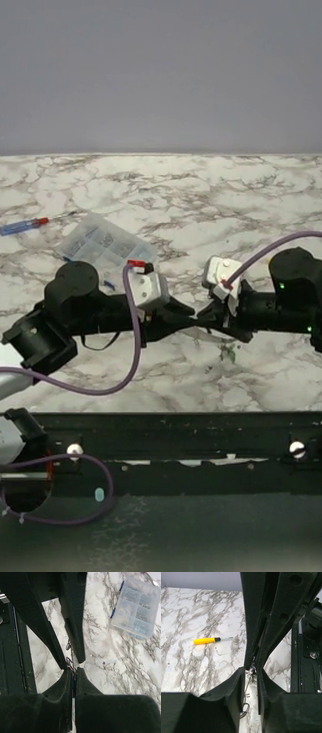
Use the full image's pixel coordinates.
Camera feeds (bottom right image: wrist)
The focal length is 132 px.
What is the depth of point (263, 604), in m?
0.109
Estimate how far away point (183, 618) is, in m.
0.579
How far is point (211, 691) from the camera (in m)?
0.080
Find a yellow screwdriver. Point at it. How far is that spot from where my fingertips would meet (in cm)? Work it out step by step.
Where the fingertips would meet: at (251, 670), depth ≈ 14.9 cm
Yellow screwdriver: at (206, 640), depth ≈ 48.7 cm
Forward = object depth − fingertip depth = 48.7 − 14.9 = 33.8 cm
Right of the fingertips ≈ -18.1 cm
Down from the fingertips ≈ -6.8 cm
Distance = √(forward² + right² + down²) = √(33.8² + (-18.1)² + (-6.8)²) = 38.9 cm
